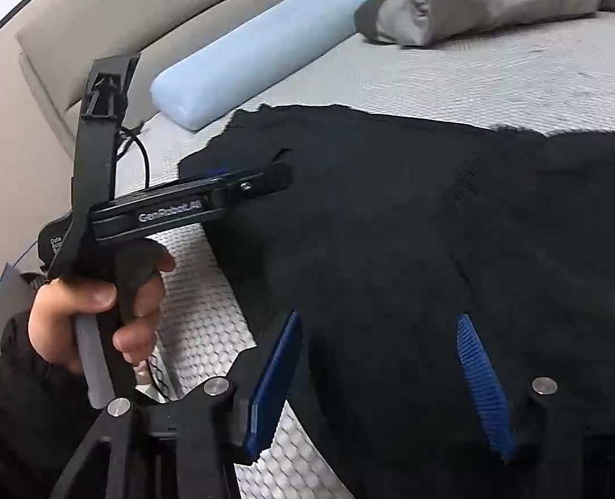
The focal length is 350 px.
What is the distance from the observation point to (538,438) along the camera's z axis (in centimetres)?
5.4

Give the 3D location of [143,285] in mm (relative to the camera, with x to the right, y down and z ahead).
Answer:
(-102, 23, 197)

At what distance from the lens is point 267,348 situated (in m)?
0.099

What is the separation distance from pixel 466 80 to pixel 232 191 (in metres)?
0.380

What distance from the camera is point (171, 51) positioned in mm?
919

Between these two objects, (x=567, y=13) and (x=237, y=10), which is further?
(x=237, y=10)

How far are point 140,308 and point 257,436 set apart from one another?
152 mm

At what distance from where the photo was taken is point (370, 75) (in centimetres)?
53.7

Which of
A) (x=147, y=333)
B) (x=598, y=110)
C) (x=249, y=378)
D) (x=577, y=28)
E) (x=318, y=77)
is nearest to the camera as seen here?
(x=249, y=378)

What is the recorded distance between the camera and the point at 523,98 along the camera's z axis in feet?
1.023

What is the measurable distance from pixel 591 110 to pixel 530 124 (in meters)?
0.077

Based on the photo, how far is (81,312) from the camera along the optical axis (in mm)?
170

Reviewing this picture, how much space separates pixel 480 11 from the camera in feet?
1.401

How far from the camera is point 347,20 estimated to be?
78.1cm

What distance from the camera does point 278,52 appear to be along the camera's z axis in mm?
725

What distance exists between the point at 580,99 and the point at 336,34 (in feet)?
2.258

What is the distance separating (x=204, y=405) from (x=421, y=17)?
0.646 m

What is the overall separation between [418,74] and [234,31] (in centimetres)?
68.1

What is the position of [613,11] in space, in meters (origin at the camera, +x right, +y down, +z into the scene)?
(0.607, -0.506, 0.382)

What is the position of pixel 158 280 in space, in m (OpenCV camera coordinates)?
(-0.094, 0.020, 0.204)

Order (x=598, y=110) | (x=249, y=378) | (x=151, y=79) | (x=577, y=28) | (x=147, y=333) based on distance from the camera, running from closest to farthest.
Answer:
(x=249, y=378) → (x=147, y=333) → (x=598, y=110) → (x=577, y=28) → (x=151, y=79)

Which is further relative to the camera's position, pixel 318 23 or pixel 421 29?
pixel 318 23

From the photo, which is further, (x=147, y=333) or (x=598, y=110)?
(x=598, y=110)
